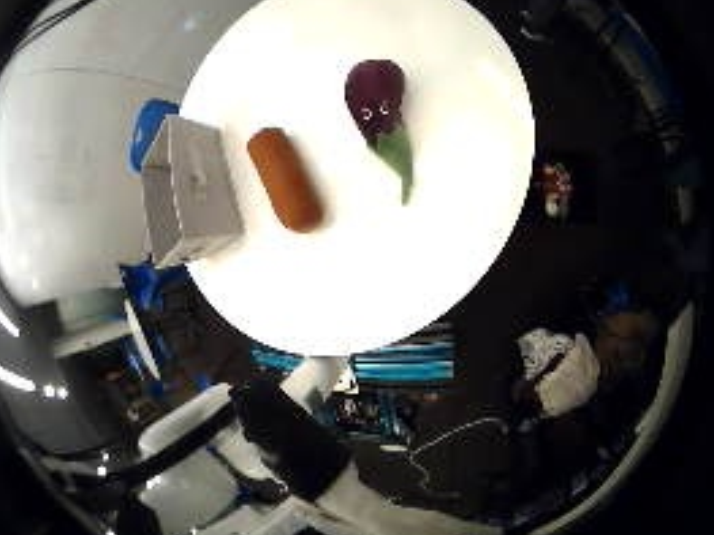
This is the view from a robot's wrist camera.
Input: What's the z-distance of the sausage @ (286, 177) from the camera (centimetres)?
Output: About 31.5 centimetres.
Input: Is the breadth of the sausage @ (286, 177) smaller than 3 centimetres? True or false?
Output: False.
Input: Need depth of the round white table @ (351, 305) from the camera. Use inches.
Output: About 14.5 inches.
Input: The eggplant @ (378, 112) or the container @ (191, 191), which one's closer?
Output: The eggplant.
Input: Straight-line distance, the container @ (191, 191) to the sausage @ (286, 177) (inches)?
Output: About 9.1 inches.
